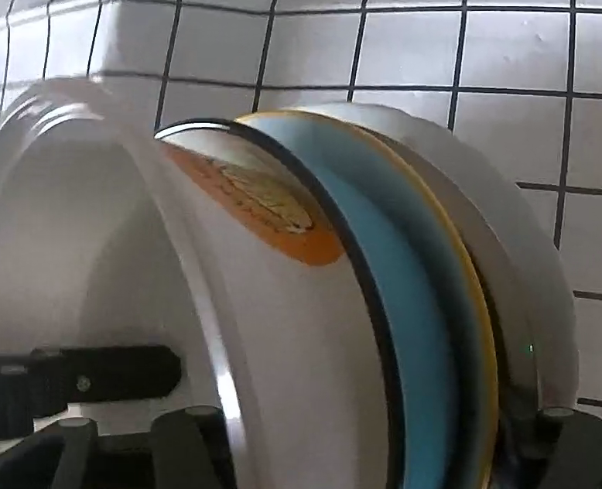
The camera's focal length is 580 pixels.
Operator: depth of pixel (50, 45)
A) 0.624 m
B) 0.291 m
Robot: B)
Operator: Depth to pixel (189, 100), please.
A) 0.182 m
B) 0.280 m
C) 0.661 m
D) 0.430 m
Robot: B)
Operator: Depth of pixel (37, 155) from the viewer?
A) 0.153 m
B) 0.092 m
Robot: A)
